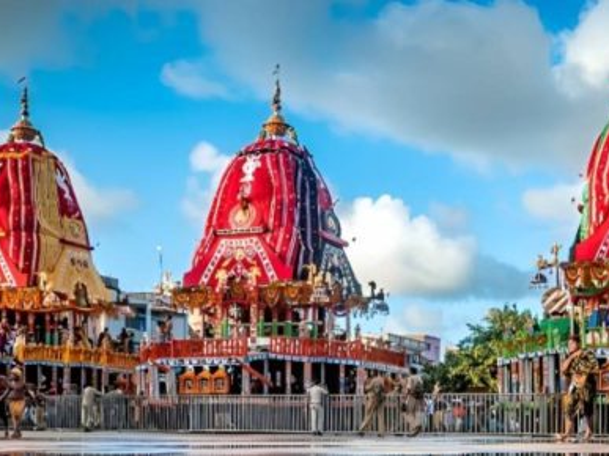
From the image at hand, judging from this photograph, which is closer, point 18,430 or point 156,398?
point 18,430

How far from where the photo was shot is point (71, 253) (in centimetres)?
6197

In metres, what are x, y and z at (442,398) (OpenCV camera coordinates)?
(3.04, 3.75, 33.24)

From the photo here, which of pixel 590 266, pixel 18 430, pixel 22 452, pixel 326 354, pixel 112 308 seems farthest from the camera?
pixel 112 308

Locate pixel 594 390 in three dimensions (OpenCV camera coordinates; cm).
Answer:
(463, 261, 2412)

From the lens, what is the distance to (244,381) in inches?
2047

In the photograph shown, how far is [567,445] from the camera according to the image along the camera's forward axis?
21848mm

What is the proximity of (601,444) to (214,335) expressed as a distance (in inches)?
1359

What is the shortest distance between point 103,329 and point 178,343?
10.4m

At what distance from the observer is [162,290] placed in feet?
192

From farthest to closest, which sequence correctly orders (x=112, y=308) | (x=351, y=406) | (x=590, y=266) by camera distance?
(x=112, y=308)
(x=590, y=266)
(x=351, y=406)

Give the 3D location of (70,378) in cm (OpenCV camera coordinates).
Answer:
(-881, 565, 5762)

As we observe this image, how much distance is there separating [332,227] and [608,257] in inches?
687

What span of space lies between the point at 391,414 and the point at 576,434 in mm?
4477

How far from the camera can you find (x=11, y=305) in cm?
5861

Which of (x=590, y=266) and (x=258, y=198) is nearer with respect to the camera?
(x=590, y=266)

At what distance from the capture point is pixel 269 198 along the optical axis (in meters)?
56.3

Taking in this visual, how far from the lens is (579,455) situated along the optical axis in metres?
17.4

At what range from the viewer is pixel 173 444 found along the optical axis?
23.1 m

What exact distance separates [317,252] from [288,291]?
320 cm

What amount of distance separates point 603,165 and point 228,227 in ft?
54.6

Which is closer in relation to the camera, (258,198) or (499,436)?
(499,436)

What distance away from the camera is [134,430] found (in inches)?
1486
